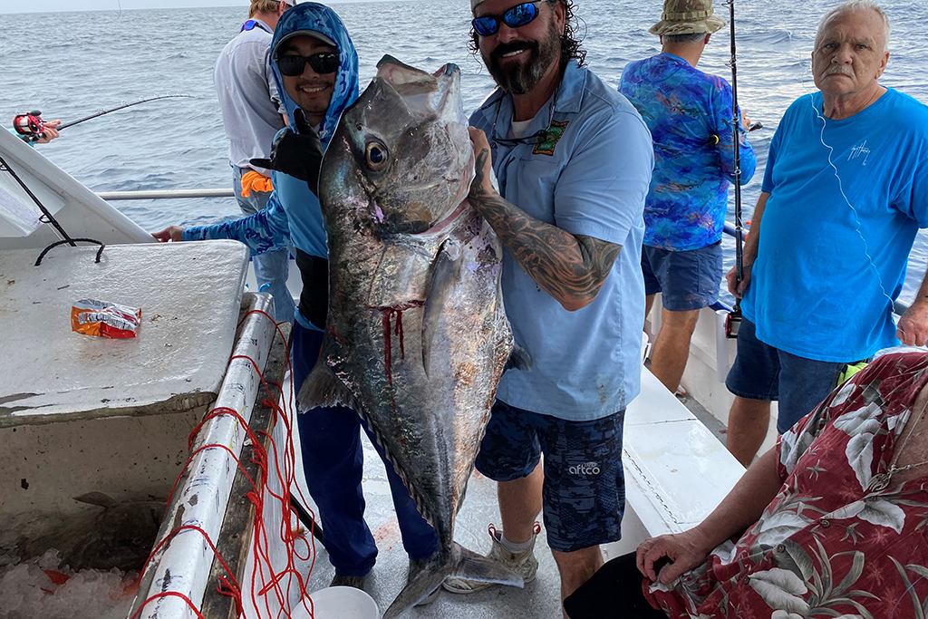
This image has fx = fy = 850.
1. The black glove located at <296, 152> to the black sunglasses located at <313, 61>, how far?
About 0.20 m.
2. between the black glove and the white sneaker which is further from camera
The white sneaker.
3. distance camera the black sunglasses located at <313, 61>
About 1.86 m.
